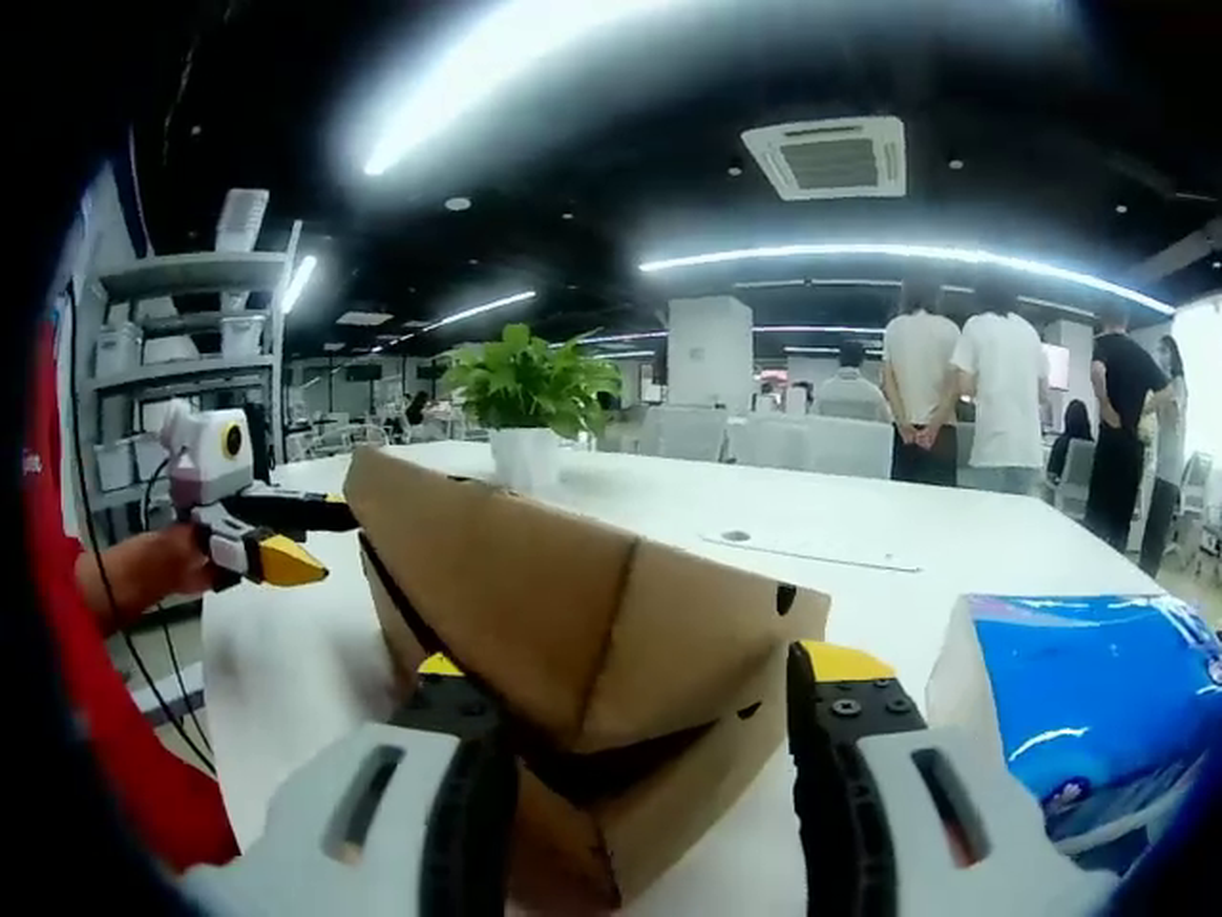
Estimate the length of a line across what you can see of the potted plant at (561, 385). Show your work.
Actual span ≈ 27.0 cm
Edges: (486, 426), (607, 361)
Apparent span = √((607 - 486)² + (426 - 361)²) = 137 px
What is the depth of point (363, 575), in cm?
35.2
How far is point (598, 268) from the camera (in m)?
4.17
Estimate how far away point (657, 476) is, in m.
0.96
